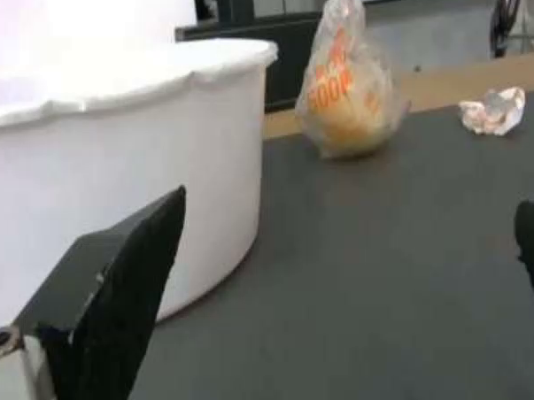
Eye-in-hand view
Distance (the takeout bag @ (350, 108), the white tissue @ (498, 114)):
15.0 cm.
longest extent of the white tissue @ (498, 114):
5.7 cm.
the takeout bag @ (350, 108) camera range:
35.3 cm.
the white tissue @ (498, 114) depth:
40.1 cm.
